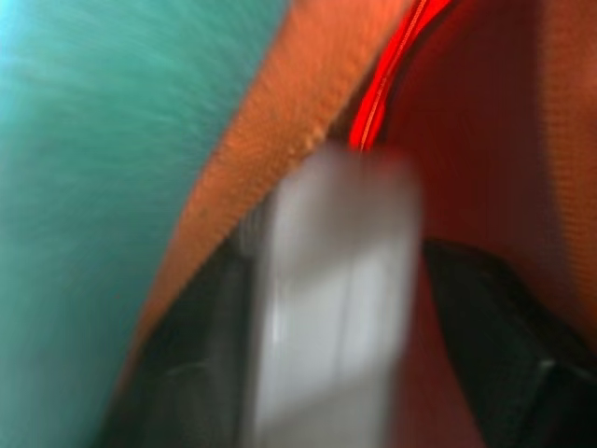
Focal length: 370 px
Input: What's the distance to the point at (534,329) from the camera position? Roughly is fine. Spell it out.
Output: six centimetres
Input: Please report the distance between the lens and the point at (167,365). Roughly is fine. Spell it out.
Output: six centimetres
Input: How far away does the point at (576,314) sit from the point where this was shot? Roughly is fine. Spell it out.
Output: seven centimetres
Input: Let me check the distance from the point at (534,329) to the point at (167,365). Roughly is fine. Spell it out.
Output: six centimetres
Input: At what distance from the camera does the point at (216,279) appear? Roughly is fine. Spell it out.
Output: seven centimetres
